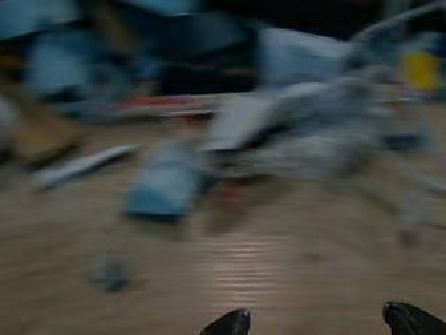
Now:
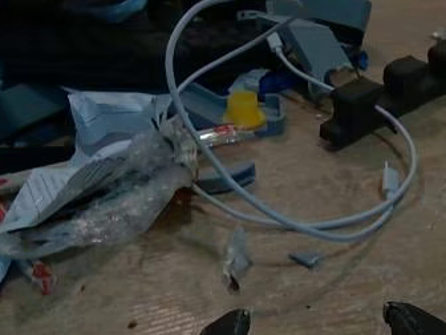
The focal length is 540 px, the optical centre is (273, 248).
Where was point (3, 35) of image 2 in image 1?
out of view
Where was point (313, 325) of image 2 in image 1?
out of view
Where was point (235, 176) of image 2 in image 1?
[409, 135]
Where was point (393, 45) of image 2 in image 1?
out of view
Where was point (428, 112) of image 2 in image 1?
out of view
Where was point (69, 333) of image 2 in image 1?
[254, 252]
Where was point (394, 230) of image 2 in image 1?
out of view
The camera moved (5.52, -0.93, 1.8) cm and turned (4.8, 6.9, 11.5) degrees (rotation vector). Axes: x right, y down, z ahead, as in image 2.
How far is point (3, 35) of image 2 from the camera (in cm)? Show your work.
Match in image 1: out of view, so can't triangulate
Depth ~ 37.9 cm
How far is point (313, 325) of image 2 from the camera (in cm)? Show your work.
Match in image 1: out of view, so can't triangulate
Depth ~ 24.8 cm
